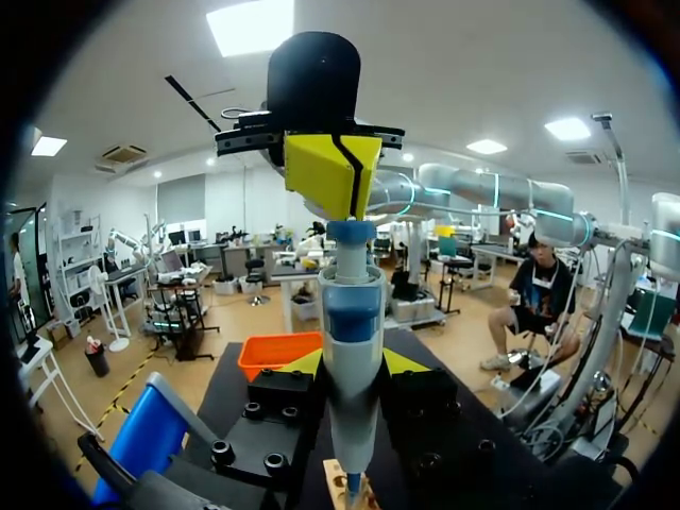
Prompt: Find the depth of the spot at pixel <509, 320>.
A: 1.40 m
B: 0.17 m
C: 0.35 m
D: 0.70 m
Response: A

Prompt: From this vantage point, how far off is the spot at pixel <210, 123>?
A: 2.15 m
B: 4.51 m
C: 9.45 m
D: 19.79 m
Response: A

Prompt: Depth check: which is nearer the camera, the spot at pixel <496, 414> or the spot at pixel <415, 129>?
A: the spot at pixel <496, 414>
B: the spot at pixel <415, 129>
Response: A

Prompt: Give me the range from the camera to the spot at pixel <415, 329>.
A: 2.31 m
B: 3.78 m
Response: A

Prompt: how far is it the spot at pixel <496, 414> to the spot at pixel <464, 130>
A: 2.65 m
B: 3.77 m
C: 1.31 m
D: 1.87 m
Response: B

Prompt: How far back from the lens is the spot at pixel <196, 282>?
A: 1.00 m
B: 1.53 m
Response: B

